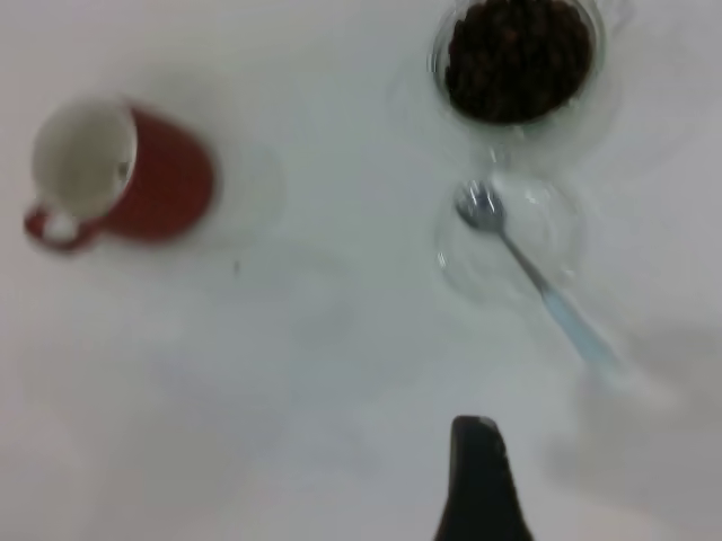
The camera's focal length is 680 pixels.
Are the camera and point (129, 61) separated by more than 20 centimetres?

Yes

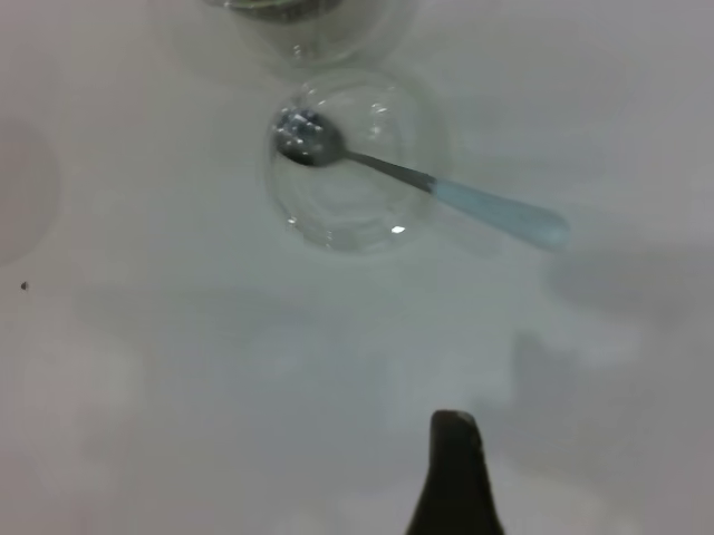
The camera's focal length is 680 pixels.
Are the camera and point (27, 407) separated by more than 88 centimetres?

No

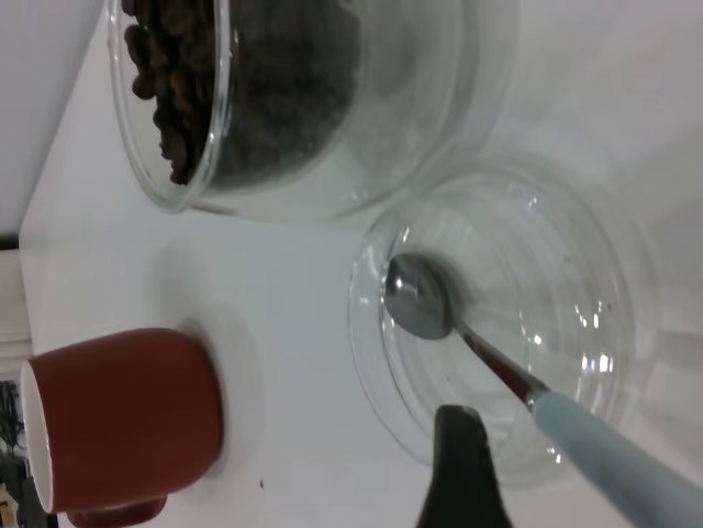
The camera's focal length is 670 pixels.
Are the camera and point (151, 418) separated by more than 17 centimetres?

Yes

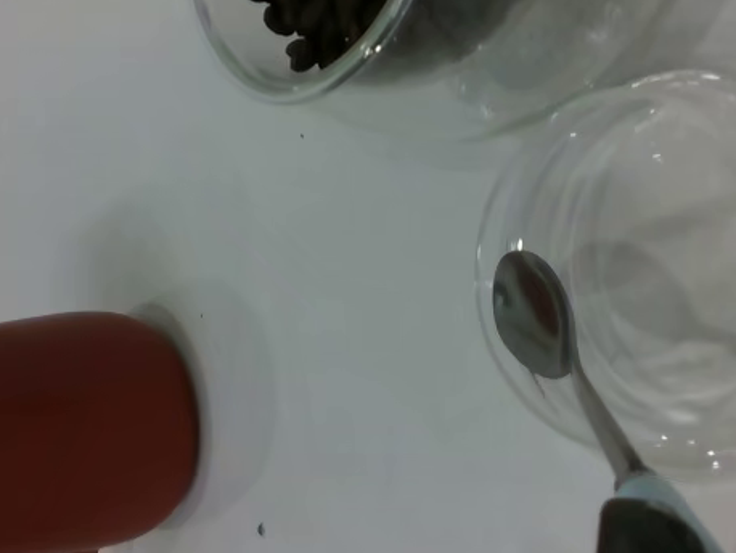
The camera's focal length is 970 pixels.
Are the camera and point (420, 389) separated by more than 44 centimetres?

No

